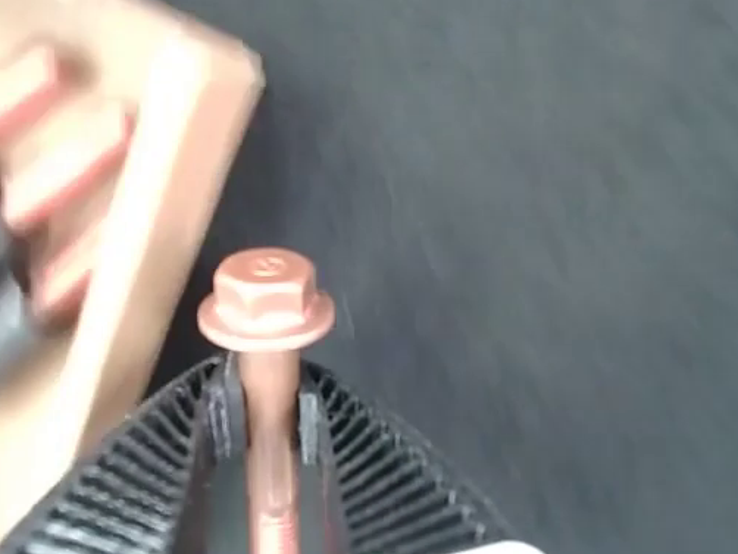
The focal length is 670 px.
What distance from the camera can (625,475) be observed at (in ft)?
0.478

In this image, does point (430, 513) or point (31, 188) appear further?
point (31, 188)

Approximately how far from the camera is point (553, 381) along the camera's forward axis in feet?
0.463

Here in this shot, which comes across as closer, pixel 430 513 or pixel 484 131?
pixel 430 513

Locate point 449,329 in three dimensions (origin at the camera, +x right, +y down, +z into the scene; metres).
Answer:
(0.016, 0.011, 0.140)

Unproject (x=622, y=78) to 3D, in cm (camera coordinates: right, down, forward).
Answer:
(4.6, -3.6, 12.5)

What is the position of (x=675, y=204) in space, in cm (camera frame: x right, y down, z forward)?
(5.7, -1.3, 13.0)

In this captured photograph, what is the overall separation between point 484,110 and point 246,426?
7.4 cm

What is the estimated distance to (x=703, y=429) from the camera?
142mm

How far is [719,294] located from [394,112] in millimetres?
72

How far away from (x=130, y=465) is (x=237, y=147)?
2.52 inches

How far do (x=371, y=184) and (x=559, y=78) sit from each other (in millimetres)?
39

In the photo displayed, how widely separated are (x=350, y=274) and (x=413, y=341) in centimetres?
2.0

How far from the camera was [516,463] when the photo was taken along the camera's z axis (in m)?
0.147

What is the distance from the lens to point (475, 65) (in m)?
0.126

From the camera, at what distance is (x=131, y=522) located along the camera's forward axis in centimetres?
8.5

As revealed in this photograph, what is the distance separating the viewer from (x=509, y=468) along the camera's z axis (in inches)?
5.78

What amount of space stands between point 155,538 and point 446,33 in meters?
0.097

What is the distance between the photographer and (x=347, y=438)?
0.353 ft

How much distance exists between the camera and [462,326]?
0.139 m
